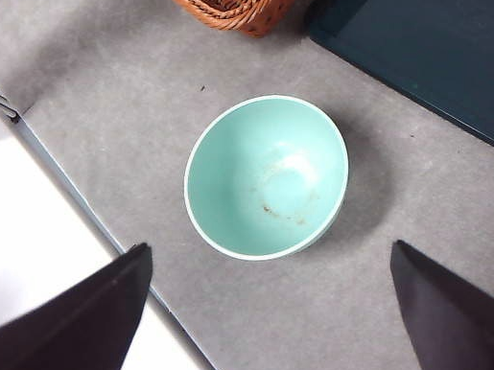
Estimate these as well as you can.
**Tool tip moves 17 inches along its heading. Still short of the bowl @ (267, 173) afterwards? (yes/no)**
no

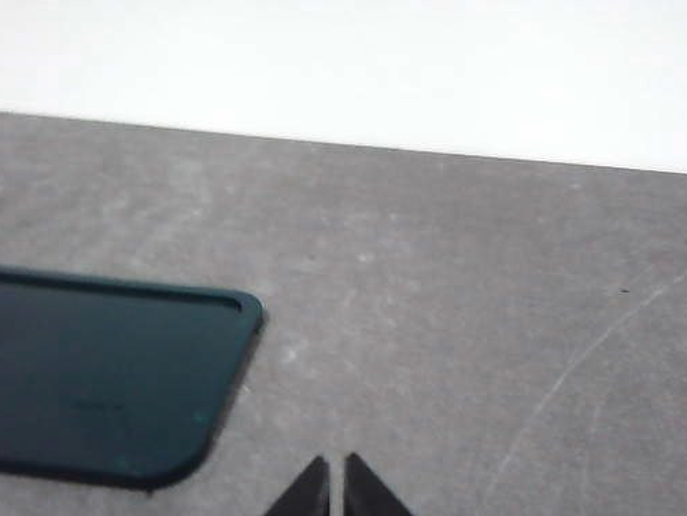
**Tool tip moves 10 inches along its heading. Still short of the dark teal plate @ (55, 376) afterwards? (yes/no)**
no

